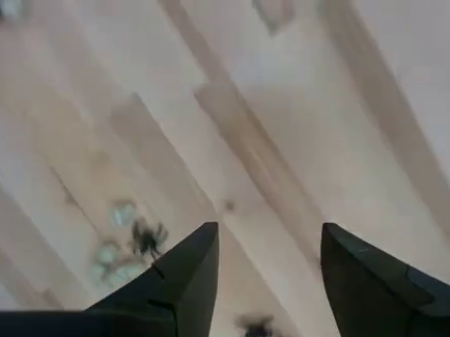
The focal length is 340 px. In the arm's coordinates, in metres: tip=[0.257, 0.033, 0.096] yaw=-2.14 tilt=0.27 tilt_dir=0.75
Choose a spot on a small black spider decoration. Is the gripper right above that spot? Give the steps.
Small black spider decoration: pixel (148, 239)
Going straight down, the gripper lands at: (305, 167)
Offset right in the picture ≈ -0.105 m
Offset up in the picture ≈ -0.058 m
Picture right, in the arm's axes = (cos(yaw), sin(yaw)) = (cos(-2.14), sin(-2.14)) = (-0.539, -0.842)
Picture up, in the arm's axes = (-sin(yaw), cos(yaw)) = (0.842, -0.539)
Move = offset right · picture right + offset up · picture up = -0.105 · (-0.539, -0.842) + (-0.058) · (0.842, -0.539) = (0.008, 0.120) m
Target = tip + move = (0.257, 0.033) + (0.008, 0.120) = (0.265, 0.153) m
Distance to move = √(0.008² + 0.120²) = 0.120 m
Lined up (within 0.02 m)? 0.120 ≥ 0.02, so no
